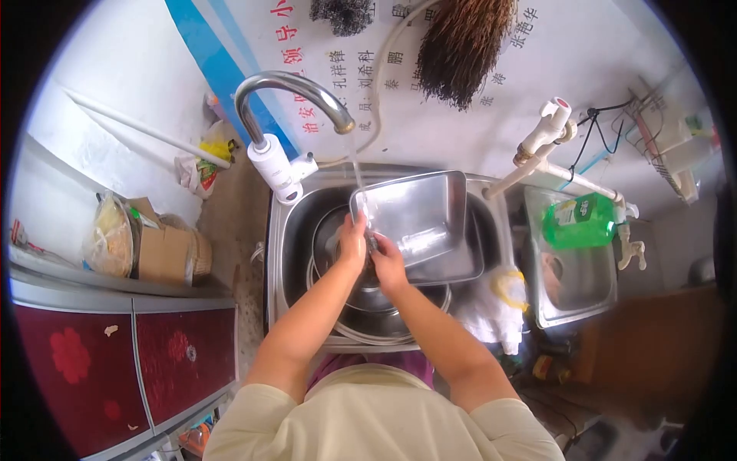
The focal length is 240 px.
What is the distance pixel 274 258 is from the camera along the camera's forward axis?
44.5 centimetres

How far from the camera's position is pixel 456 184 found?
48.7 centimetres

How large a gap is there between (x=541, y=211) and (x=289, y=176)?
619 mm

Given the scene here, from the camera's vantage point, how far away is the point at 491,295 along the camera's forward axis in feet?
1.486

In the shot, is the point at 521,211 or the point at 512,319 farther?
the point at 521,211

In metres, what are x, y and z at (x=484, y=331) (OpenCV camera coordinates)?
(0.234, 0.184, 0.430)

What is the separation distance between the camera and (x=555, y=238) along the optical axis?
0.487 meters

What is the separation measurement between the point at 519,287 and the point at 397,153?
0.387 m

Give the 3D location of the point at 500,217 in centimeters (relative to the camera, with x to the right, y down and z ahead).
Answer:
(29.5, -5.9, 48.7)

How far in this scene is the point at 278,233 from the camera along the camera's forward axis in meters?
0.460

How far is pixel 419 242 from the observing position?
540 mm

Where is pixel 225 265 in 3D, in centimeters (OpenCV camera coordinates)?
(-90.0, 13.2, 125.4)

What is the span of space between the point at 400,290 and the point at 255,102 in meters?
0.404

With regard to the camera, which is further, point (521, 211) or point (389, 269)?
point (521, 211)

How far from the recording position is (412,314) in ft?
1.213

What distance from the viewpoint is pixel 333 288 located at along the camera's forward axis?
1.264ft

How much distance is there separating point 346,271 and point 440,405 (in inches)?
10.47

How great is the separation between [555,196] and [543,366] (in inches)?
47.06

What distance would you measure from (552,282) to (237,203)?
5.394ft

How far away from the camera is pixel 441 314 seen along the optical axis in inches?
13.61
